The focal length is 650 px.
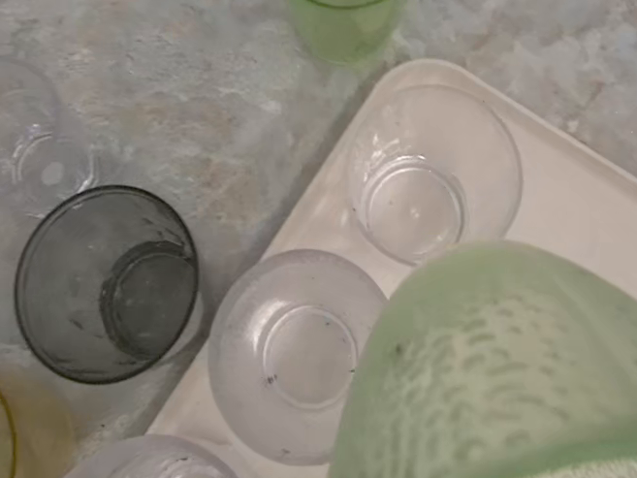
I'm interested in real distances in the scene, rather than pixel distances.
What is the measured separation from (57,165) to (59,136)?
16 mm

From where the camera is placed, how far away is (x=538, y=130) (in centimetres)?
34.1

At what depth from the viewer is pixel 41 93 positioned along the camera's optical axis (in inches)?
14.48

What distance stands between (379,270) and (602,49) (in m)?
0.173

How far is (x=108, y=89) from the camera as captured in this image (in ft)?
1.202

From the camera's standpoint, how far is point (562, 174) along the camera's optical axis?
341mm

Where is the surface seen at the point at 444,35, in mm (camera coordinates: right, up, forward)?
(72, 110, 362)

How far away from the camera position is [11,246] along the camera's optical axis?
355mm

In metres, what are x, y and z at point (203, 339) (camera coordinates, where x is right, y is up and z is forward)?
(-0.058, -0.046, 0.343)

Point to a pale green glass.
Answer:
(630,467)

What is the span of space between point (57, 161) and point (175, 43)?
89 millimetres

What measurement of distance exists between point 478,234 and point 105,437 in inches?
8.22

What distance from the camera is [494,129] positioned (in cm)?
34.7

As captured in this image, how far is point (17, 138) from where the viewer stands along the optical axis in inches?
14.31

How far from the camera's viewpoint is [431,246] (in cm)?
33.9
